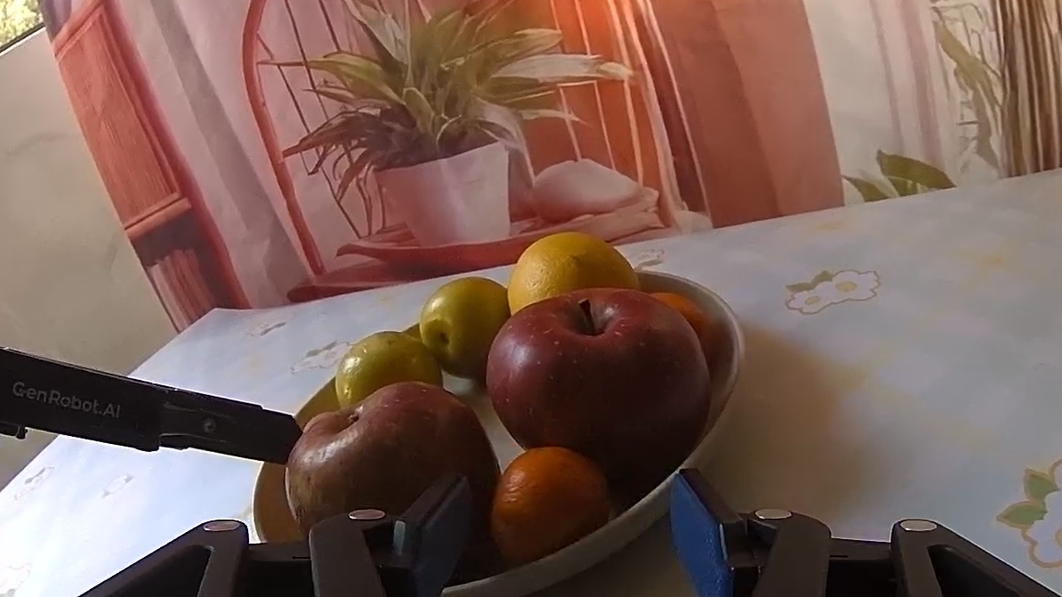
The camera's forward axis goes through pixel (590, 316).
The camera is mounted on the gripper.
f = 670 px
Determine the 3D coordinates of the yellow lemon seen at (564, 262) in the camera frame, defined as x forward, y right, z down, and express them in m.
[0.261, -0.003, -0.025]
